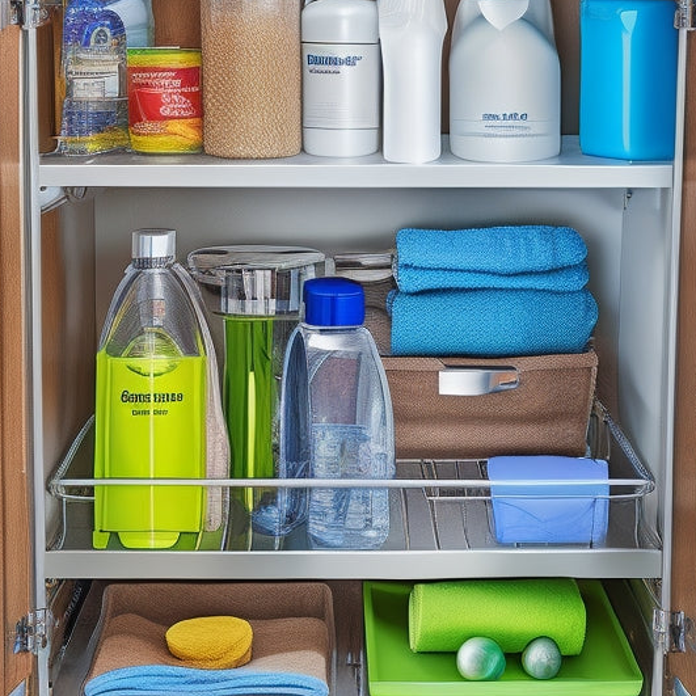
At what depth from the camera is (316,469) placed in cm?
124

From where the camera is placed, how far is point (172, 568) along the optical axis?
3.88 ft

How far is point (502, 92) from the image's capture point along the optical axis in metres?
1.20

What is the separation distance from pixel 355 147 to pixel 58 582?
0.47 metres

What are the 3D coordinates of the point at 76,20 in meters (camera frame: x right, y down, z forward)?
(-0.24, -0.29, 1.21)

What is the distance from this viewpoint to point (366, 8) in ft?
3.98

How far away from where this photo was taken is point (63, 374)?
1301 mm

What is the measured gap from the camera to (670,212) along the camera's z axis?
1146 millimetres

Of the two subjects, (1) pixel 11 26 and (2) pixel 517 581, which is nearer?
(1) pixel 11 26

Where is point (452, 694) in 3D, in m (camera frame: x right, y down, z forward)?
(0.09, 0.30, 1.20)

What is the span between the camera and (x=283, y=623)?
4.32 feet

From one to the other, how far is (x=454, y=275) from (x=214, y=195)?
30cm

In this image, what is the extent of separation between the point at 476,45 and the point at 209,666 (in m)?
0.59

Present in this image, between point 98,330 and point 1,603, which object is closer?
point 1,603

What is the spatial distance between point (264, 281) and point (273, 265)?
3cm

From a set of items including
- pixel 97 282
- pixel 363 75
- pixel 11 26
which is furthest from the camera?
pixel 97 282

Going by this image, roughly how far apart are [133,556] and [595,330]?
57cm

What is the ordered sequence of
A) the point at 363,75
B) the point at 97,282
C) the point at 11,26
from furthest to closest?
the point at 97,282
the point at 363,75
the point at 11,26

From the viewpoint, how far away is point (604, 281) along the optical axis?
4.79ft

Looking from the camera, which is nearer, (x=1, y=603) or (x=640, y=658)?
(x=1, y=603)

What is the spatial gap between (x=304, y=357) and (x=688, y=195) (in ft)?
1.18

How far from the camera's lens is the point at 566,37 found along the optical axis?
4.64 feet

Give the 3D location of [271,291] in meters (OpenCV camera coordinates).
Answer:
(-0.07, -0.05, 1.26)
